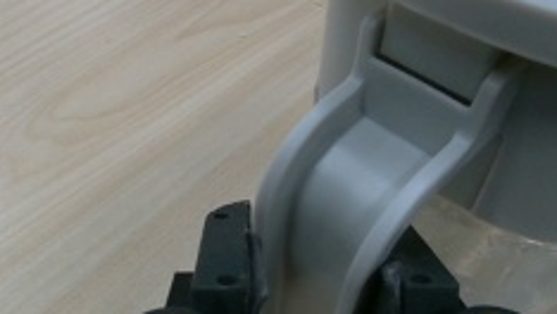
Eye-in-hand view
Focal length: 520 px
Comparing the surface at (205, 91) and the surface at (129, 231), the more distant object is the surface at (205, 91).
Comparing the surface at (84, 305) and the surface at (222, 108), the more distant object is the surface at (222, 108).
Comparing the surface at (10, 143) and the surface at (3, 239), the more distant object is the surface at (10, 143).
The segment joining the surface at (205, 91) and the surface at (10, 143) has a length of 80mm.
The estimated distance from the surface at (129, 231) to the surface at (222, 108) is 67mm.
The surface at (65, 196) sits 183mm from the camera.
